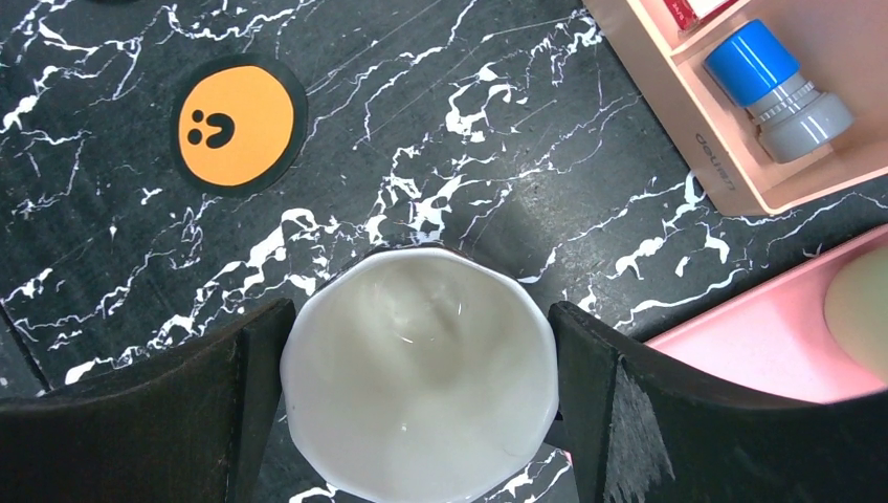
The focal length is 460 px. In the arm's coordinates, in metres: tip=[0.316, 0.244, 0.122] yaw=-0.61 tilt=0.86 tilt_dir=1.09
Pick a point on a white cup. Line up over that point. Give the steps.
White cup: pixel (420, 366)
Spot straight below the gripper: (423, 307)
Offset right in the image ≈ -0.001 m
Offset up in the image ≈ -0.019 m
Image right, in the arm's axes = (cos(yaw), sin(yaw)) = (cos(-0.61), sin(-0.61)) = (0.820, -0.573)
Image up, in the arm's axes = (-sin(yaw), cos(yaw)) = (0.573, 0.820)
Move = offset right × image right + offset up × image up = -0.001 × (0.820, -0.573) + (-0.019) × (0.573, 0.820) = (-0.012, -0.015) m
New position = tip + move = (0.316, 0.244) + (-0.012, -0.015) = (0.304, 0.229) m
Length of the move = √((-0.012)² + (-0.015)²) = 0.019 m
Lined up before moving (within 0.02 m)? 0.019 < 0.02, so yes
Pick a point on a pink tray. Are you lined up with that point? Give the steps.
Pink tray: pixel (759, 341)
Spot straight below the gripper: (423, 307)
Offset right in the image ≈ 0.158 m
Offset up in the image ≈ -0.030 m
Image right, in the arm's axes = (cos(yaw), sin(yaw)) = (cos(-0.61), sin(-0.61)) = (0.820, -0.573)
Image up, in the arm's axes = (-sin(yaw), cos(yaw)) = (0.573, 0.820)
Move = offset right × image right + offset up × image up = 0.158 × (0.820, -0.573) + (-0.030) × (0.573, 0.820) = (0.112, -0.115) m
New position = tip + move = (0.316, 0.244) + (0.112, -0.115) = (0.428, 0.129) m
Length of the move = √(0.112² + (-0.115)²) = 0.161 m
Lined up (within 0.02 m)? 0.161 ≥ 0.02, so no
